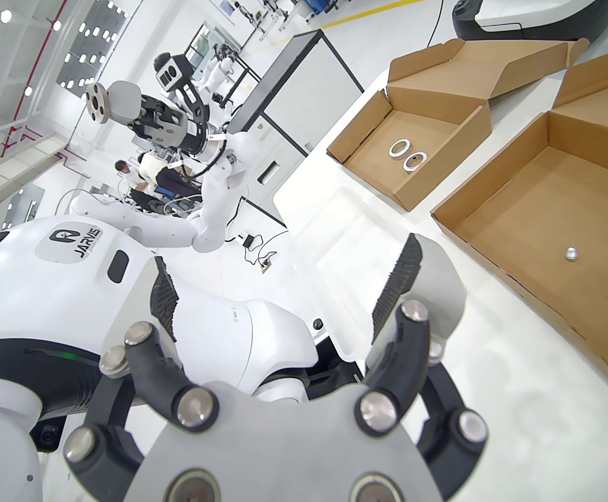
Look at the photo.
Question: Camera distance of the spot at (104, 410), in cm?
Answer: Roughly 6.2cm.

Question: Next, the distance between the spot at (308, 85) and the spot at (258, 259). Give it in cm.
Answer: My estimate is 167.8cm.

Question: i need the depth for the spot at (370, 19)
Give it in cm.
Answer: Estimated at 271.6cm.

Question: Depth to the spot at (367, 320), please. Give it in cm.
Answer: Around 45.9cm.

